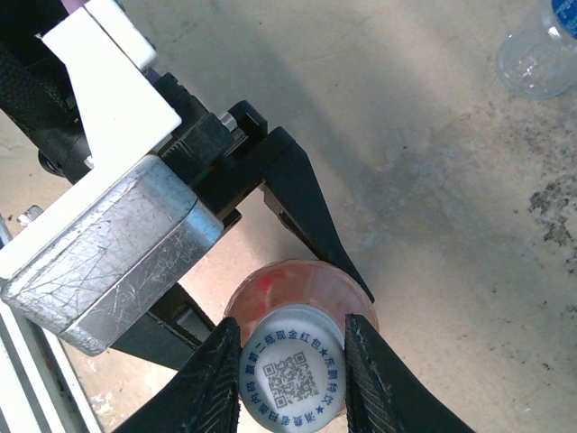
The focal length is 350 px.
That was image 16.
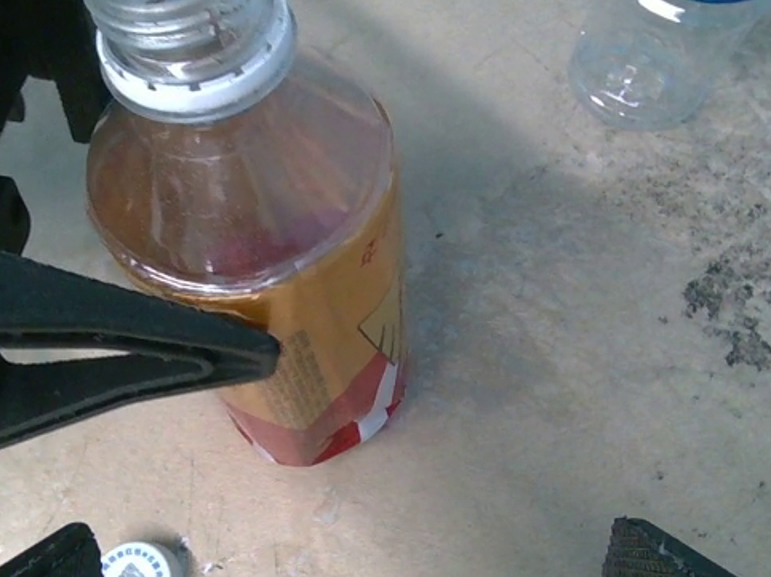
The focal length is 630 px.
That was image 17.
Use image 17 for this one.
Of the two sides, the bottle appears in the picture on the left.
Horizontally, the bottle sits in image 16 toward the right.
